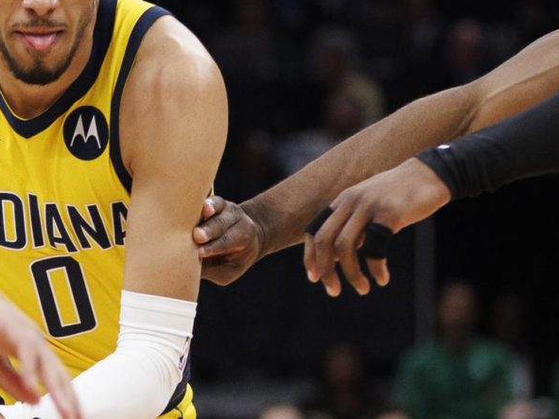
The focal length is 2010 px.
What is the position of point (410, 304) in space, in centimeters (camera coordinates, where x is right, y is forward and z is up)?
(80, 1230, -58)

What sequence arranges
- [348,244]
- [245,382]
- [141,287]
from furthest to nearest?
[245,382]
[141,287]
[348,244]

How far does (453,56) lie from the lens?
12922 millimetres

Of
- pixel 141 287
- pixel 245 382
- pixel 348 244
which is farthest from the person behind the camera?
pixel 245 382

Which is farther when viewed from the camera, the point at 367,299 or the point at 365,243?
the point at 367,299

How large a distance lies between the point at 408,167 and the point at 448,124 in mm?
1066

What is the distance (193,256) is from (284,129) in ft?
27.4

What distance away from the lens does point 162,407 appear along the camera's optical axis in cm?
430

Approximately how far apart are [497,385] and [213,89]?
299 inches

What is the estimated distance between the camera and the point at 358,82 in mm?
12572

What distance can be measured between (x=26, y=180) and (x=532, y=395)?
9.10m

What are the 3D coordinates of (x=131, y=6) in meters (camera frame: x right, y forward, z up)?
(-0.34, 4.63, 0.47)

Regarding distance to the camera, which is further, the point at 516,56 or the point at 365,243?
the point at 516,56

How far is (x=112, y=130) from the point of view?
4.47 metres

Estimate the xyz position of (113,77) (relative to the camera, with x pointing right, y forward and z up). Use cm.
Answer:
(-37, 451, 30)

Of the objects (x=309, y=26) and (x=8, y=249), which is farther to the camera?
(x=309, y=26)

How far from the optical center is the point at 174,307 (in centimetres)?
428

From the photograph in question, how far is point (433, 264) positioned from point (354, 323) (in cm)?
71

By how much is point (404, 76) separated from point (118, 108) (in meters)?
8.51

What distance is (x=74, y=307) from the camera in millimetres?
4539

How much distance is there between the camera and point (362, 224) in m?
3.48

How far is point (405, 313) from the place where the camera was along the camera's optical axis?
40.4 ft

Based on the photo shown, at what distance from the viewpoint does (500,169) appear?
3408 millimetres
